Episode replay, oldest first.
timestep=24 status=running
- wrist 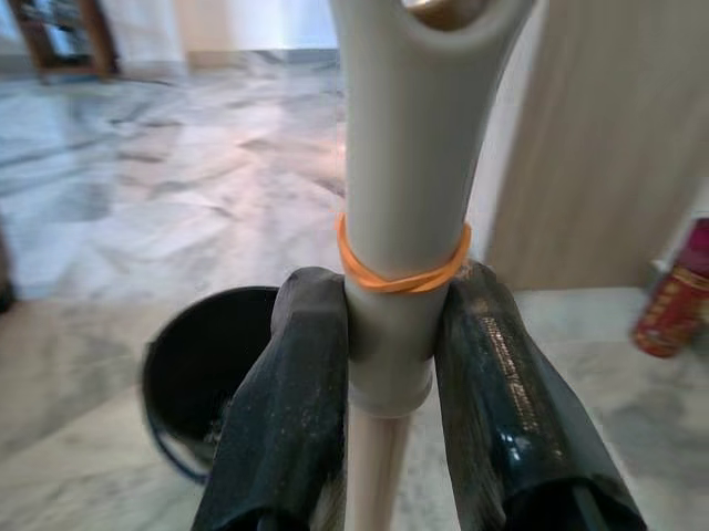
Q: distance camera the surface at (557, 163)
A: 90.3 centimeters
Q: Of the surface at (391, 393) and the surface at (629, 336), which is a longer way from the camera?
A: the surface at (629, 336)
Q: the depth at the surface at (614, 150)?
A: 89.0 centimeters
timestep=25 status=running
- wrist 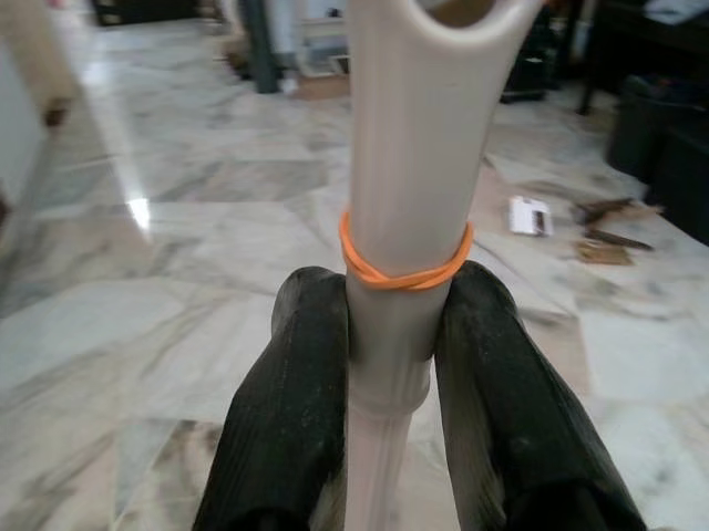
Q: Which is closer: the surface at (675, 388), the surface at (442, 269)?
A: the surface at (442, 269)
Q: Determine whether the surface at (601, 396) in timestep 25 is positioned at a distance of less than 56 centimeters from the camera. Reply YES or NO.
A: NO
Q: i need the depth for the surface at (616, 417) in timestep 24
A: 88.0 centimeters
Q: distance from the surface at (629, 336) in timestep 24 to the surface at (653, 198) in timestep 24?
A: 31.6 centimeters
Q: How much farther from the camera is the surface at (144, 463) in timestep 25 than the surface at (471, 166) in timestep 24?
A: 77.0 centimeters
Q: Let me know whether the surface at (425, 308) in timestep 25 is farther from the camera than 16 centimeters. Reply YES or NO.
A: NO
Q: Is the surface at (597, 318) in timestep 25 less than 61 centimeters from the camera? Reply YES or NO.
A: NO
